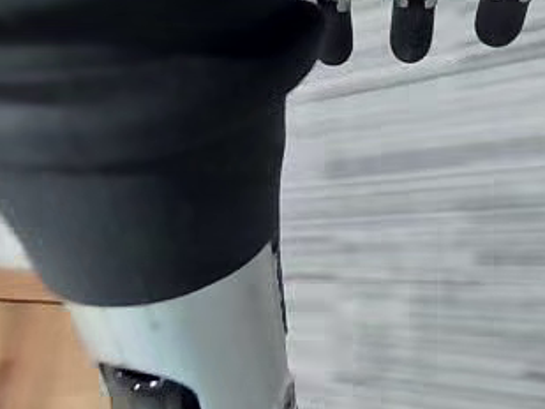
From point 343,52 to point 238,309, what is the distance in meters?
0.12

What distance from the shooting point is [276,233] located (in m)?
0.07

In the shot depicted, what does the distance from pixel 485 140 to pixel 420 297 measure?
0.21 m

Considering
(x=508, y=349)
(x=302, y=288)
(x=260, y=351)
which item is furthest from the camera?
(x=302, y=288)

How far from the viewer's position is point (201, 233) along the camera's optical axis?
0.06 meters

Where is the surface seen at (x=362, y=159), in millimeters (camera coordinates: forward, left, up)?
(755, -129, 65)

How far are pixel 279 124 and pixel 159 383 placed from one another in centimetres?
3.4

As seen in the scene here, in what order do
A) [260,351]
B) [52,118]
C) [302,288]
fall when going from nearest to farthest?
[52,118] → [260,351] → [302,288]

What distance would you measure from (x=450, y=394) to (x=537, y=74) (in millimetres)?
397

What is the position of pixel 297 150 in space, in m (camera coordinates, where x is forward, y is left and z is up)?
(0.841, -0.039, 0.086)

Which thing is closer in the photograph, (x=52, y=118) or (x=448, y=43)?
(x=52, y=118)

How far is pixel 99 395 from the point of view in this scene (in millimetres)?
849

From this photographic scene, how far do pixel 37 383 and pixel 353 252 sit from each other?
0.44 m

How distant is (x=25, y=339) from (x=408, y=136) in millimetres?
567

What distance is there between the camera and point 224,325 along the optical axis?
0.222 feet

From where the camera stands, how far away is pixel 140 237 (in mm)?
59

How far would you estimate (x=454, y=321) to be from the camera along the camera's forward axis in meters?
0.62

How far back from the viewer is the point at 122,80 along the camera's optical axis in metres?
0.05

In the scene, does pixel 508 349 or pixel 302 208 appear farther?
pixel 302 208

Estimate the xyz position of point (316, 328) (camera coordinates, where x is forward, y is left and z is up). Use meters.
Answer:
(0.749, -0.062, -0.169)

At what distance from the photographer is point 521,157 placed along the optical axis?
0.60 metres

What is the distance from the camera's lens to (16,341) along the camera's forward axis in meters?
0.77

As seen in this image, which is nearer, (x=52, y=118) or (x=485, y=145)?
(x=52, y=118)
